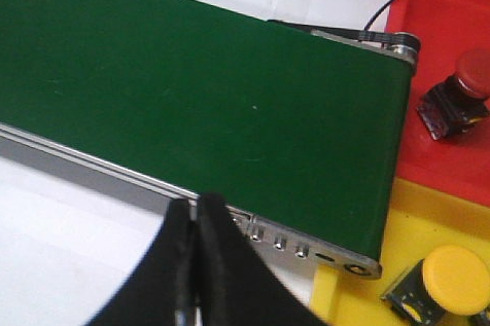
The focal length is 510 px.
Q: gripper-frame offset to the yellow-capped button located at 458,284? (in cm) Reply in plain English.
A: In gripper coordinates, the offset from the fingertips to the yellow-capped button located at 458,284 is 14.3 centimeters right, 12.4 centimeters down and 13.1 centimeters forward.
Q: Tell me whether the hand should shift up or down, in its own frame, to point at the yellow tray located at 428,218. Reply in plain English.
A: To aim directly at the yellow tray located at 428,218, the end effector must shift, in its own frame, down.
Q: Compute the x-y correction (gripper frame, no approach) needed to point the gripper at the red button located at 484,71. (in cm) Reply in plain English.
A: In the tool frame, pointing the fingers straight at the red button located at 484,71 calls for a shift of 19.8 centimeters right and 3.6 centimeters down.
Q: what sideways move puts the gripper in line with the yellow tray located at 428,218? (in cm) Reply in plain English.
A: Taken left-right from the claw, the yellow tray located at 428,218 is located 16.9 centimeters right.
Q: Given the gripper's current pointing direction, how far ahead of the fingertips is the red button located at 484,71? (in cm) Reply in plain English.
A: Ignoring sideways offset, the red button located at 484,71 is ahead of the fingertips along the tool axis by 24.1 centimeters.
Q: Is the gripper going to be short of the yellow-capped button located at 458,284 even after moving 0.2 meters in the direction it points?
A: no
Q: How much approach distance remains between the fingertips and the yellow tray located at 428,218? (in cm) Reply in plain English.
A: Along the tool axis, the yellow tray located at 428,218 sits beyond the tool tip by 22.3 centimeters.
